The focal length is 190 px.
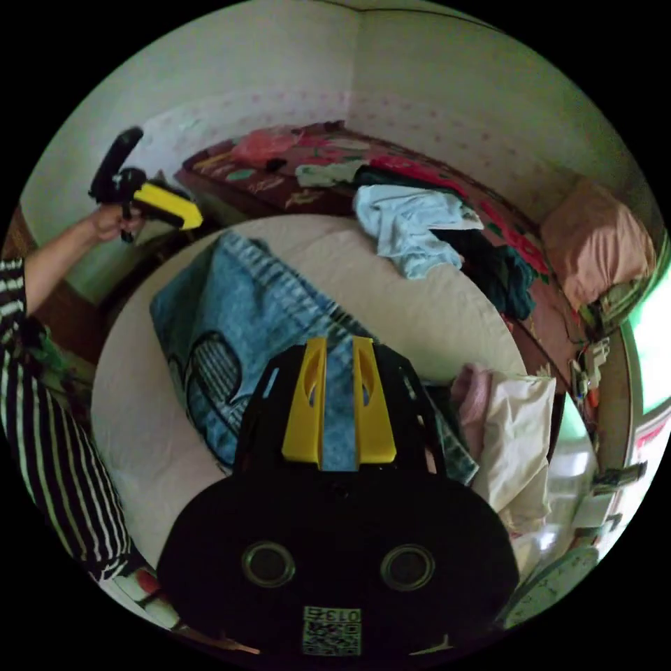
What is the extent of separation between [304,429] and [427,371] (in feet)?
1.08

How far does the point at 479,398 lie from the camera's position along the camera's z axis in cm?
23.2

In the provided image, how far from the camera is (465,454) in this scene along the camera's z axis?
0.20 metres

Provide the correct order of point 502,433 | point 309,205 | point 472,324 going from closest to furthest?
point 502,433 < point 472,324 < point 309,205

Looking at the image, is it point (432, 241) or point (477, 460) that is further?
point (432, 241)

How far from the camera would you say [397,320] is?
1.245 feet

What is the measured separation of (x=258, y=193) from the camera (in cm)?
68.6

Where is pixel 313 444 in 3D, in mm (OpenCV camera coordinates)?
(-8, 36, 62)

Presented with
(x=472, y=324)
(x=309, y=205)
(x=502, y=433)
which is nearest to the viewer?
(x=502, y=433)

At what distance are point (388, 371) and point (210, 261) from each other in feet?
1.20

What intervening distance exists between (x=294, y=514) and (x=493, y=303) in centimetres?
69.0

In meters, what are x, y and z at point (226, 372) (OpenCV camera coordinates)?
(-0.143, 0.040, 0.229)

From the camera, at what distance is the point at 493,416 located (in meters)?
0.22

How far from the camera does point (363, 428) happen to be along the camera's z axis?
68mm

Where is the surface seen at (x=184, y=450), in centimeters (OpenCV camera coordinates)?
(-26.7, 19.1, 25.0)

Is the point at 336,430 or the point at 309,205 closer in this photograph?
the point at 336,430

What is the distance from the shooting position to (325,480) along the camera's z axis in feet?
0.15

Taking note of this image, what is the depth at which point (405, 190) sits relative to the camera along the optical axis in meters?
0.43

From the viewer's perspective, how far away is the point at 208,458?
0.829 feet

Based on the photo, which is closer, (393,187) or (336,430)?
(336,430)

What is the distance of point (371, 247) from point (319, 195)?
445 millimetres

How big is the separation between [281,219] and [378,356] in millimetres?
562

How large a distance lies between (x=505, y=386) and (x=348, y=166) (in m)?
1.19
